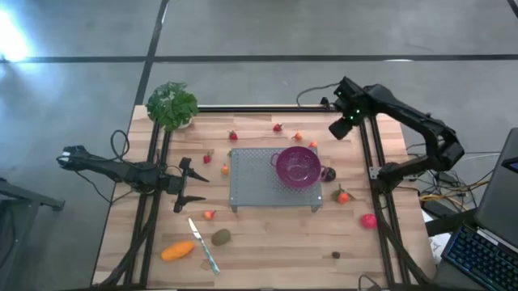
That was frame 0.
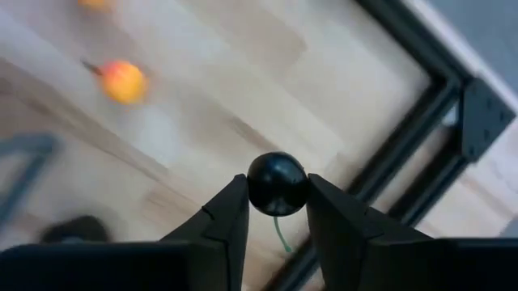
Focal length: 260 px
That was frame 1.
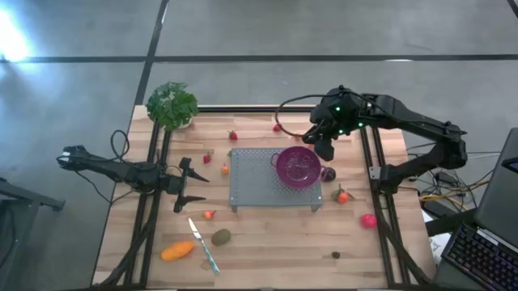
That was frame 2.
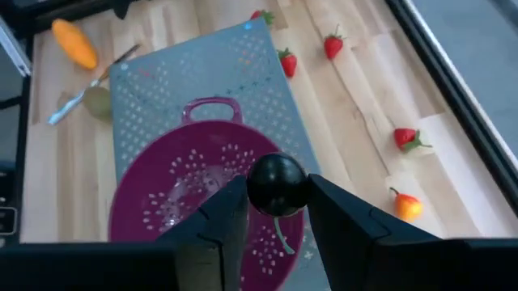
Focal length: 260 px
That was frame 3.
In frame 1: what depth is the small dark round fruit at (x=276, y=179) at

99 millimetres.

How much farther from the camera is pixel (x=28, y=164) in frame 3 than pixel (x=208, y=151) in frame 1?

234 millimetres.

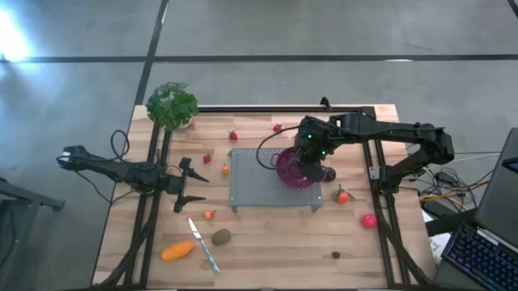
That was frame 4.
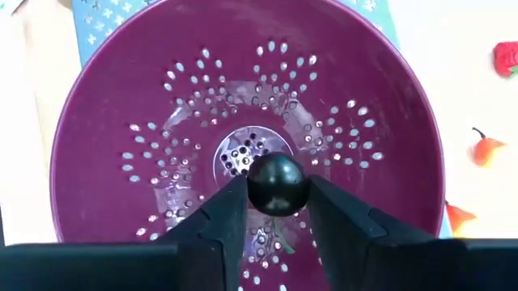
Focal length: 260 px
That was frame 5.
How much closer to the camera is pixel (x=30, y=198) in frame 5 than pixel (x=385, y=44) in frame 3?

112 millimetres.

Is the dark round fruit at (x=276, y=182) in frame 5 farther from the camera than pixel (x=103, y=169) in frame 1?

No.

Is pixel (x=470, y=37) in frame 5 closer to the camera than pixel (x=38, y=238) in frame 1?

No.

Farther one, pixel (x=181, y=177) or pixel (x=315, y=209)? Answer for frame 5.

Pixel (x=181, y=177).

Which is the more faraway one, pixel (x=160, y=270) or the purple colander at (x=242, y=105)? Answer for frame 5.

The purple colander at (x=242, y=105).

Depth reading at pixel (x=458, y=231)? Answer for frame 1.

290 millimetres.

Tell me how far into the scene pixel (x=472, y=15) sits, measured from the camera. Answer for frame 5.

277 millimetres.

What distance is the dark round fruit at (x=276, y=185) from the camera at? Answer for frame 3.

99 millimetres.

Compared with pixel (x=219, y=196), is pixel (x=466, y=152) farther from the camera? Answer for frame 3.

Yes.

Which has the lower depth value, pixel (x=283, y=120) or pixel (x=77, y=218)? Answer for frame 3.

Pixel (x=283, y=120).

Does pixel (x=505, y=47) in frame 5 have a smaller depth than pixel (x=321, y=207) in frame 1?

No.

